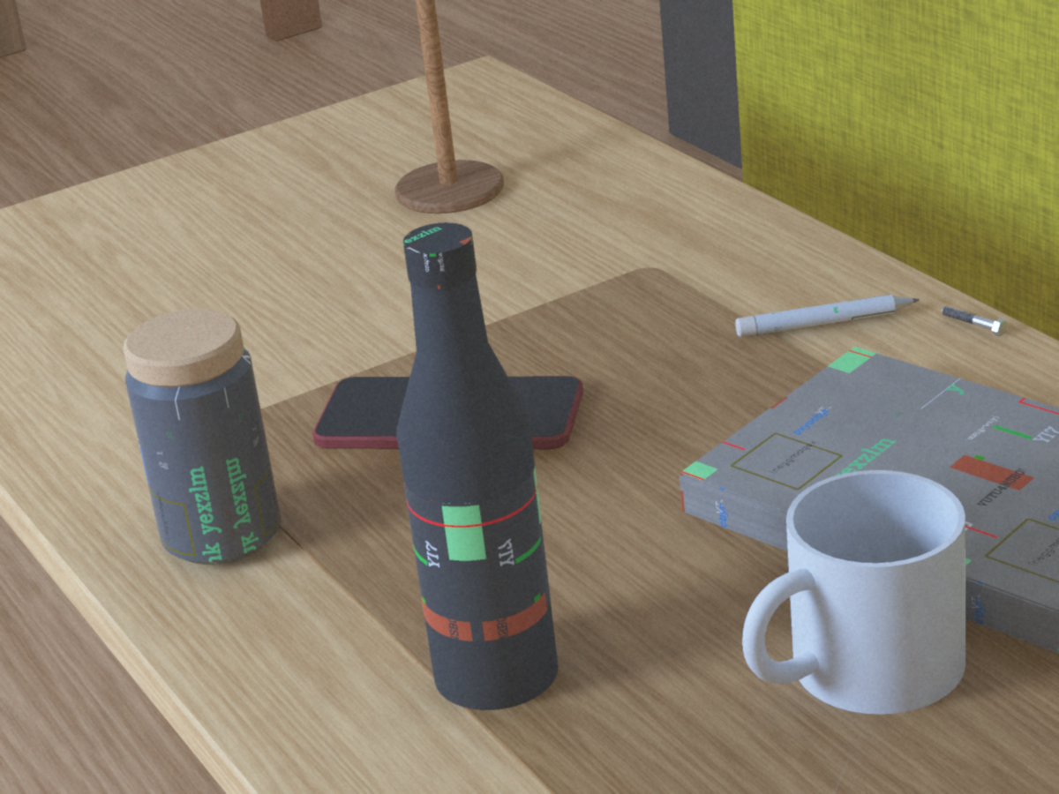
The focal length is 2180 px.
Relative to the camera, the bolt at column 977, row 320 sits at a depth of 1293mm.
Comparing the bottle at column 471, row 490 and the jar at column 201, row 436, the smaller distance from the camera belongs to the bottle.
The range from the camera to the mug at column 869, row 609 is 962mm.
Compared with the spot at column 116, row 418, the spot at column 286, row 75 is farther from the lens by 2794mm.
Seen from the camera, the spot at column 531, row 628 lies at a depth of 1009mm.
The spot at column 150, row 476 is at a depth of 1136mm.
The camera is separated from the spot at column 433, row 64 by 1495mm.
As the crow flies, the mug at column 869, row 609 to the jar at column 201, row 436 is 357mm.
